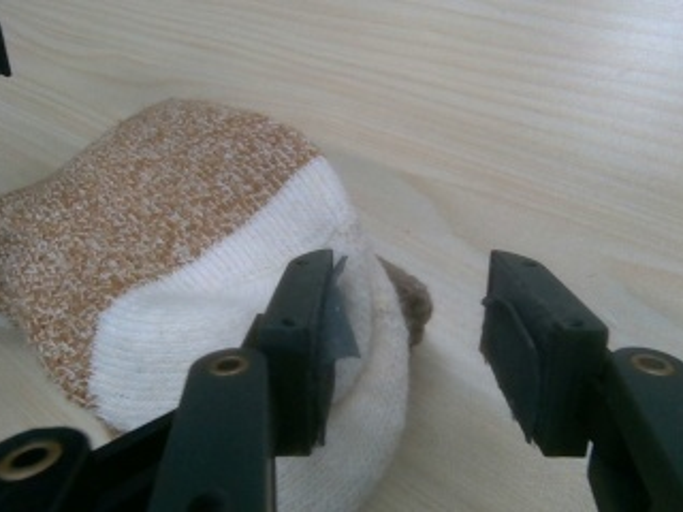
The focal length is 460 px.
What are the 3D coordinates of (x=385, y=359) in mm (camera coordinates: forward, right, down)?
(93, 9, 21)

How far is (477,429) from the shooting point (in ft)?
0.451

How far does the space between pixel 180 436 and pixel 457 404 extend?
10.6 cm

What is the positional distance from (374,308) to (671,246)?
4.47 inches

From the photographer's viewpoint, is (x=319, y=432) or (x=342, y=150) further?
(x=342, y=150)

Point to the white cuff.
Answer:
(227, 289)

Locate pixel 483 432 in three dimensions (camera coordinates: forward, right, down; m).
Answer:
(0.137, 0.043, 0.053)

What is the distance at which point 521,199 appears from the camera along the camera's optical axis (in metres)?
0.167

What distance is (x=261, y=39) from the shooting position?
0.826ft

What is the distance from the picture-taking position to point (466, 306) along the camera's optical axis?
0.155 meters

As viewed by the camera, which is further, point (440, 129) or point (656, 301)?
point (440, 129)

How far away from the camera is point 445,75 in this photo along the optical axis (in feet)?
0.671

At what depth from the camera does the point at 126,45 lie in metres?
0.284

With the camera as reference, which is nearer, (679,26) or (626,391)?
(626,391)

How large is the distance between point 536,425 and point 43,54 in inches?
14.05

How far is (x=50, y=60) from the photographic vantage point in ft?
0.984

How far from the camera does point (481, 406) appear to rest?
140 millimetres

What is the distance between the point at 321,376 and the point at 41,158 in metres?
0.252
